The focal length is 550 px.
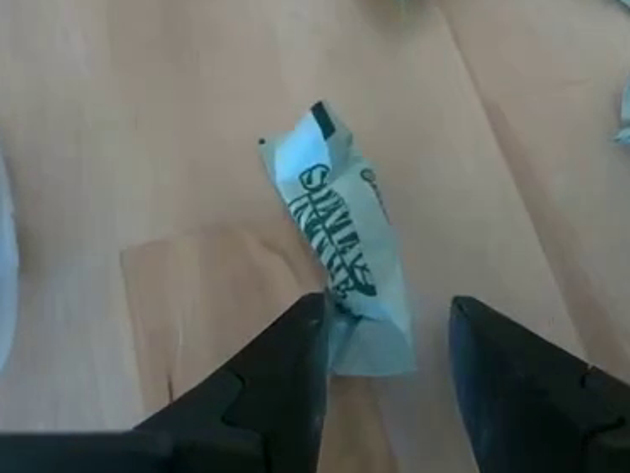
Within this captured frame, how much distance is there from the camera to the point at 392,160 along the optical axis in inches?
4.83

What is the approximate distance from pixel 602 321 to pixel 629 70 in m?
0.064

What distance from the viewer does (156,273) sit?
0.378ft

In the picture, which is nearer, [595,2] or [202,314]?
[202,314]

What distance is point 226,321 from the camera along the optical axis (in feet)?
0.367

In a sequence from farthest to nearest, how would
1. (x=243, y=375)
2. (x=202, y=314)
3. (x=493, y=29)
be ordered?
(x=493, y=29)
(x=202, y=314)
(x=243, y=375)

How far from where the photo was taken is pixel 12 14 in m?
0.136

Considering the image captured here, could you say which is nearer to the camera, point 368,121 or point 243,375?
point 243,375

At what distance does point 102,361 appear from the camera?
11.0 centimetres

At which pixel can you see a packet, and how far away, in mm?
[344,244], 104 mm

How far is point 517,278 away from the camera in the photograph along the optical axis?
11.4 centimetres

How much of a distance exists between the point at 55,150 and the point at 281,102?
0.052 m

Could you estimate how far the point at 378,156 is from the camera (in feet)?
0.403

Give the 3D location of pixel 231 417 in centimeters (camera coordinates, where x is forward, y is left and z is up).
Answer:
(6.2, 0.9, -2.0)

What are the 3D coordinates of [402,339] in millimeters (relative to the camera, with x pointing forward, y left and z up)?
(100, -16, -19)

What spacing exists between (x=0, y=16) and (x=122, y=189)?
0.058m

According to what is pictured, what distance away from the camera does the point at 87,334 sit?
111mm

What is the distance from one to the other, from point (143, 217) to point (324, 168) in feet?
0.135
